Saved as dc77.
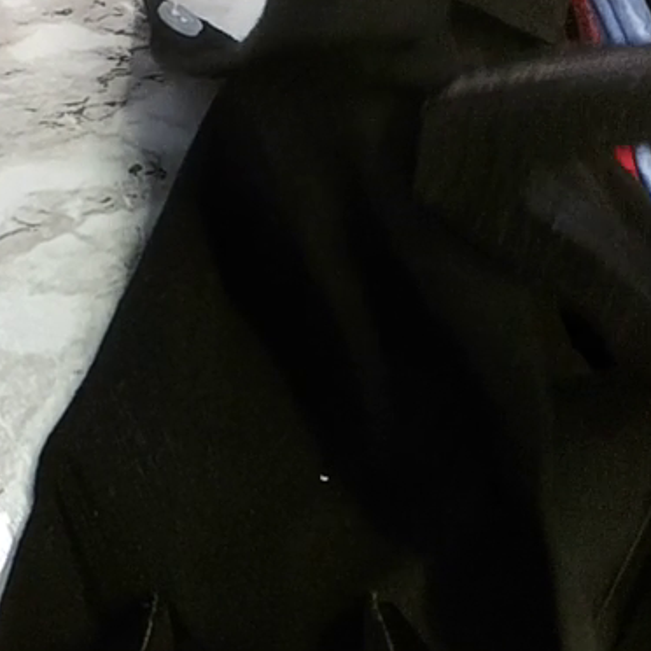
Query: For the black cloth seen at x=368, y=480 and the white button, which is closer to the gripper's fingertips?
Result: The black cloth
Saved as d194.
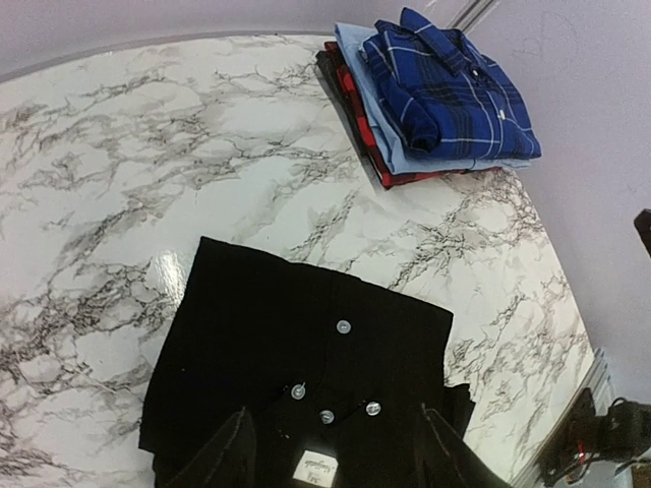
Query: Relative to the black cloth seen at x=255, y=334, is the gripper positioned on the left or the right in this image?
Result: Right
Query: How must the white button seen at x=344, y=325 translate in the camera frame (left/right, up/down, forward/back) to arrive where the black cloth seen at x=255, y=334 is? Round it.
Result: Left by 0.07 m, down by 0.00 m, back by 0.02 m
